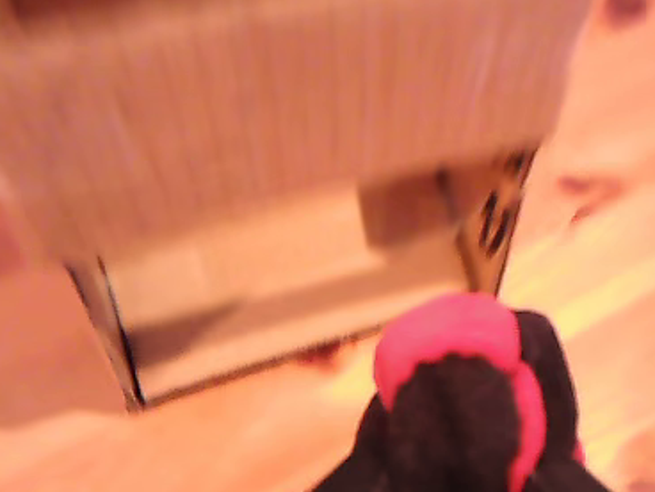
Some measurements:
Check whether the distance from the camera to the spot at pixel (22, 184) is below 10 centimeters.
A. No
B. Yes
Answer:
A
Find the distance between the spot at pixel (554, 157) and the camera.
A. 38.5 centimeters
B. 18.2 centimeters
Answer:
A
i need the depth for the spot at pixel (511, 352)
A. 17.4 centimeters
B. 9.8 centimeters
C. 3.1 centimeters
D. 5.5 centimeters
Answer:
B
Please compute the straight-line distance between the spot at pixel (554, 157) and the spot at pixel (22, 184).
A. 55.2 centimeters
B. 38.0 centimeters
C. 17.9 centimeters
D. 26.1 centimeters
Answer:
D
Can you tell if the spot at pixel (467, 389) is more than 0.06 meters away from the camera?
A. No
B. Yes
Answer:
B
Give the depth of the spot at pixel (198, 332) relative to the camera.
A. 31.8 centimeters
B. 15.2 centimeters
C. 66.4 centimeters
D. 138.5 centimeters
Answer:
A
